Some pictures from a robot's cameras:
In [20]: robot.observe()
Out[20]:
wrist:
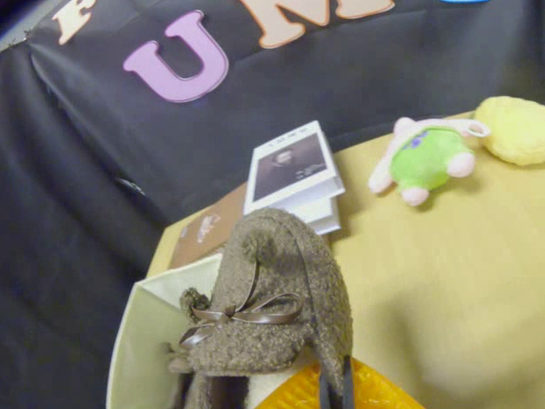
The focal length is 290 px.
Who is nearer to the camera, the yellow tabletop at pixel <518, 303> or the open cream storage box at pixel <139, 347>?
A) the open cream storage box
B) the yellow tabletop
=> B) the yellow tabletop
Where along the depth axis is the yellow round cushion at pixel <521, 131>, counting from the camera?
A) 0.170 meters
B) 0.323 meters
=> B) 0.323 meters
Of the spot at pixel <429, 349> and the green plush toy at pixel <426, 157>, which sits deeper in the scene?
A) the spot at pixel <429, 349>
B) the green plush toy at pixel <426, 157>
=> B) the green plush toy at pixel <426, 157>
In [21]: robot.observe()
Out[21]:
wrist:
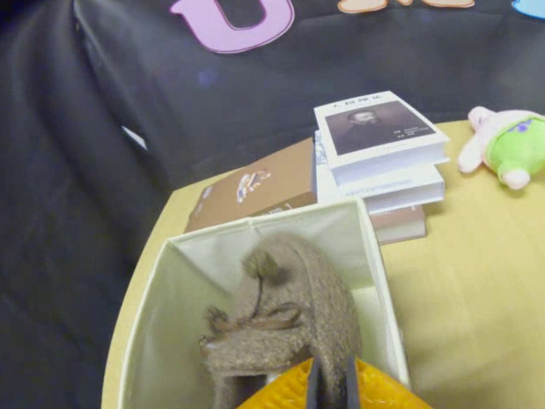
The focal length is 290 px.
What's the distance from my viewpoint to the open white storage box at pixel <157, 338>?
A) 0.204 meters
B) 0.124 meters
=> A) 0.204 meters
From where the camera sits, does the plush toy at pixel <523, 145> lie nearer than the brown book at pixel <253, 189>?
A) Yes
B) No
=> A) Yes
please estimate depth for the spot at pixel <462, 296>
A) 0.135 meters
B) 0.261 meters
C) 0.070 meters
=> B) 0.261 meters
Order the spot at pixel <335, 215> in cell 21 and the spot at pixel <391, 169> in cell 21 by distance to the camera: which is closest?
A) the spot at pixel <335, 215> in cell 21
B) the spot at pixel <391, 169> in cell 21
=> A) the spot at pixel <335, 215> in cell 21
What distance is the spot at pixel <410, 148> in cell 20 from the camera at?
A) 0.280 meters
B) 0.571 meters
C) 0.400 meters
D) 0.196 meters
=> C) 0.400 meters
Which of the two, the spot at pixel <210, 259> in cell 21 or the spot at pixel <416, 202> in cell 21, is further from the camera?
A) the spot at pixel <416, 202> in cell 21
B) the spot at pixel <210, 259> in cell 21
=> A) the spot at pixel <416, 202> in cell 21
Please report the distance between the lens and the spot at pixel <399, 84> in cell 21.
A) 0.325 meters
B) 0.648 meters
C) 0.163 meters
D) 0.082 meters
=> B) 0.648 meters
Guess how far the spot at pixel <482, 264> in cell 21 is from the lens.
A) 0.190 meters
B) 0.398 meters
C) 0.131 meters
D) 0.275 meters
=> D) 0.275 meters
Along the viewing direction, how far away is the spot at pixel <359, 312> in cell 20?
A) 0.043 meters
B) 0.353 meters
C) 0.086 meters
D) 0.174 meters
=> B) 0.353 meters
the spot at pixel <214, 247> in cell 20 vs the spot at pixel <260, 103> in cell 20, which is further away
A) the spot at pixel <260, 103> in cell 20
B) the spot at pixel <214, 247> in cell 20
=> A) the spot at pixel <260, 103> in cell 20
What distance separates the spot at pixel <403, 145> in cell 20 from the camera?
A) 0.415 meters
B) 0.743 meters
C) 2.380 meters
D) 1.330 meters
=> A) 0.415 meters
